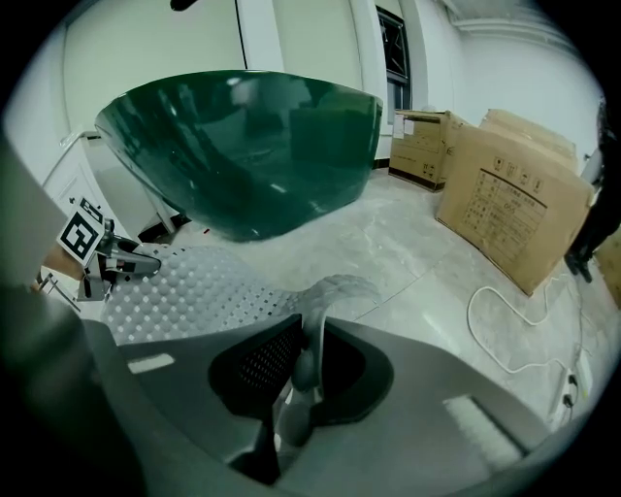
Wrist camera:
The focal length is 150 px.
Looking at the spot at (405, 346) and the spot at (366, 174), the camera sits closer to the spot at (405, 346).
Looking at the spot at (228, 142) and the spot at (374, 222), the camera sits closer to the spot at (228, 142).
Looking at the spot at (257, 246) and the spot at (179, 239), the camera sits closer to the spot at (257, 246).
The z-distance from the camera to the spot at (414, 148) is 783 mm.
